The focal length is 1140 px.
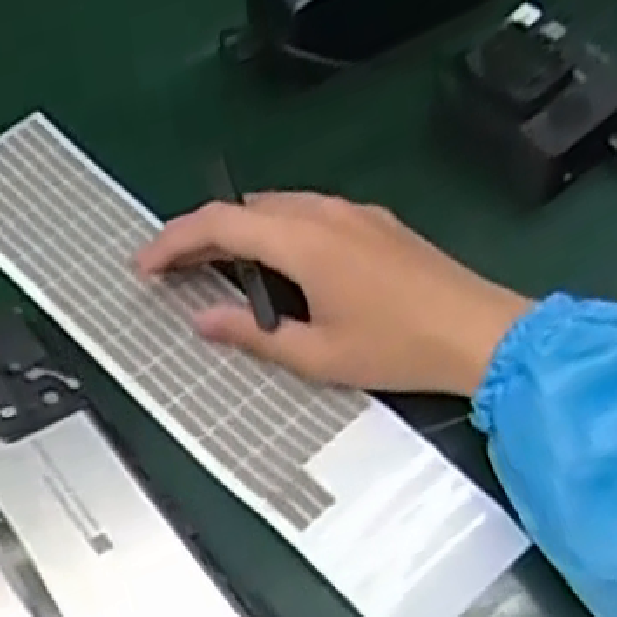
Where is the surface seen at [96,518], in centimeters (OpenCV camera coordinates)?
(-7.9, 7.8, 41.9)

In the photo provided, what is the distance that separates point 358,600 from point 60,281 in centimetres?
20.5

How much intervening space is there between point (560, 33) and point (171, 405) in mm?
261

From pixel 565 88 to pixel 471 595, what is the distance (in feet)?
0.816

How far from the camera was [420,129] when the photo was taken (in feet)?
1.904

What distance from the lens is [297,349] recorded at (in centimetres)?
47.5

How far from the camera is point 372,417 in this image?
0.470 meters

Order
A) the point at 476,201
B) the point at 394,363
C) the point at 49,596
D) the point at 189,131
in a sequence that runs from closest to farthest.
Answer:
1. the point at 49,596
2. the point at 394,363
3. the point at 476,201
4. the point at 189,131

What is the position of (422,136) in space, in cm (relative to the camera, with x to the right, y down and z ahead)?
(5.7, -8.6, 58.1)

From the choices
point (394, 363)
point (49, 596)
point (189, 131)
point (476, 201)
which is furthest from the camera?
point (189, 131)

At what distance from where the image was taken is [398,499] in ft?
1.475

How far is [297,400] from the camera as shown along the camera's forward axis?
1.578 ft

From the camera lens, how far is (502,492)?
44.8cm

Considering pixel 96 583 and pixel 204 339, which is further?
pixel 204 339

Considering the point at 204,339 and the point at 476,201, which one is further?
the point at 476,201

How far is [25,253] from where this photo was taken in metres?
0.531

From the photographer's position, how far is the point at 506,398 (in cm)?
43.2

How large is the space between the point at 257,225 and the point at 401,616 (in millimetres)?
164

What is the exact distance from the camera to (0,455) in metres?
0.433

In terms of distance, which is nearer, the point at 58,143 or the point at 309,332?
the point at 309,332

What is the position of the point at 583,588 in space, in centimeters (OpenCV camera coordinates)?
(10.3, 10.4, 41.9)

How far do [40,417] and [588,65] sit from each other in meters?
0.304

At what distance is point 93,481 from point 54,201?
0.174m
